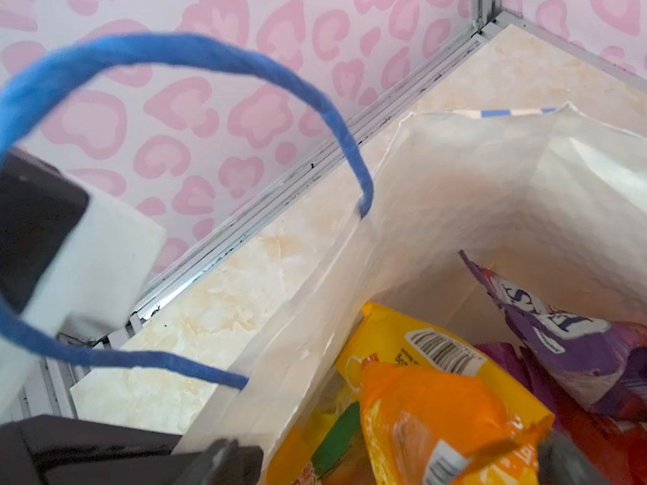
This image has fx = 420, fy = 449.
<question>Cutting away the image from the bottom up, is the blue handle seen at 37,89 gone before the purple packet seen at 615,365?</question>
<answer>No</answer>
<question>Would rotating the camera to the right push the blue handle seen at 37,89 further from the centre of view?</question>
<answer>Yes</answer>
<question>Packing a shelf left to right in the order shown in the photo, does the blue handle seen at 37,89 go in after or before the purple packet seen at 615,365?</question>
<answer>Before</answer>
